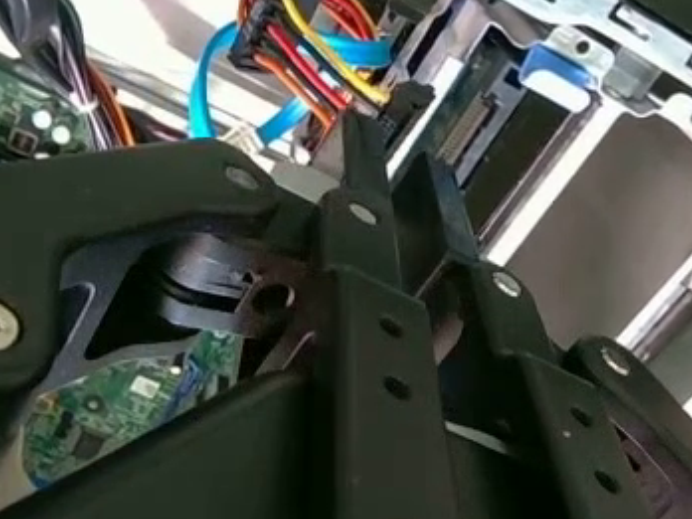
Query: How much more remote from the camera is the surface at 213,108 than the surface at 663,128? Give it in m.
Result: The distance from the camera to the surface at 213,108 exceeds that to the surface at 663,128 by 0.083 metres.
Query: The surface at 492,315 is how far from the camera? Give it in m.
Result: The surface at 492,315 has a depth from the camera of 0.117 metres.
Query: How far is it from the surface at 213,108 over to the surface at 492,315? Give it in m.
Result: The vector from the surface at 213,108 to the surface at 492,315 has a length of 0.258 metres.
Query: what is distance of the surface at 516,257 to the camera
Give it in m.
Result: The z-distance from the camera to the surface at 516,257 is 0.337 metres.
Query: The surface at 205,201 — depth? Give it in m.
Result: The distance between the lens and the surface at 205,201 is 0.101 metres.
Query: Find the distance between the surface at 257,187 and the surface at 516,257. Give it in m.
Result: The Euclidean distance from the surface at 257,187 to the surface at 516,257 measures 0.241 metres.
